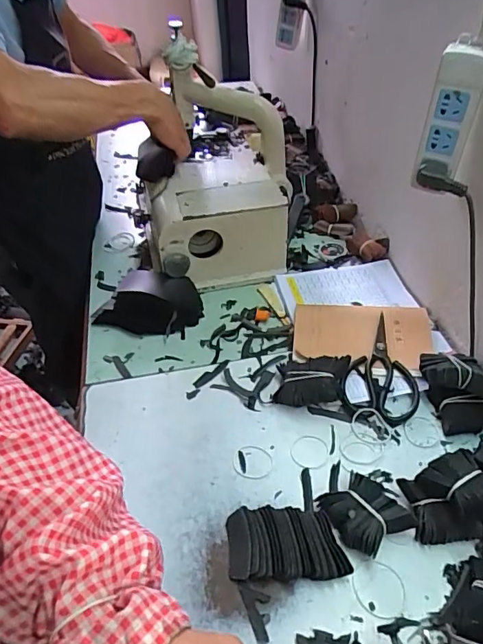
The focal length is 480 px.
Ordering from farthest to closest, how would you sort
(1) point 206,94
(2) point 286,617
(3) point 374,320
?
1. (1) point 206,94
2. (3) point 374,320
3. (2) point 286,617

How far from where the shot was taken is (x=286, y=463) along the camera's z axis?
0.60 m

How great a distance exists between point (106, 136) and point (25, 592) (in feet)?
3.84

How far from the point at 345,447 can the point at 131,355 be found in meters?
0.34

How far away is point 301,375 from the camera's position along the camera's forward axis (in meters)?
0.66

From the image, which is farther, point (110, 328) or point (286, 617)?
point (110, 328)

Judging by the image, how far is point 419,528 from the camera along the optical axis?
0.52m

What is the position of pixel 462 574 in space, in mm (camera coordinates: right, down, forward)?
(226, 259, 493)

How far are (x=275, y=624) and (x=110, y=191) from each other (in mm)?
917

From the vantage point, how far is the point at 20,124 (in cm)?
59.7

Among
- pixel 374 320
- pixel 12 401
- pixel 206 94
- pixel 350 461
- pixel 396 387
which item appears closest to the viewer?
pixel 12 401

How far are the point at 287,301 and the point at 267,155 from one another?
0.32m

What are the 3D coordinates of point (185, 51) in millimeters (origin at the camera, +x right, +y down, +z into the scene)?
(-94, -458, 817)

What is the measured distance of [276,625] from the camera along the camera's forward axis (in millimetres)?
472

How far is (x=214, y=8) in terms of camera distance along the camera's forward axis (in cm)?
243.8

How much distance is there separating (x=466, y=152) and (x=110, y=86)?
45.9cm

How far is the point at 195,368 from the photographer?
0.71 meters

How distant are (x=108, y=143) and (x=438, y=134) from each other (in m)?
0.91

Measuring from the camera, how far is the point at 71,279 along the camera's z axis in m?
0.94

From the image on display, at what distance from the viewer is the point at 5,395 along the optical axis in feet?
1.16

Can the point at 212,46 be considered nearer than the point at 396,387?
No

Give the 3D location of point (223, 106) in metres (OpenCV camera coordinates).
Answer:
(-0.031, -0.377, 0.844)

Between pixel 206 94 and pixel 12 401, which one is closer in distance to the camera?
pixel 12 401
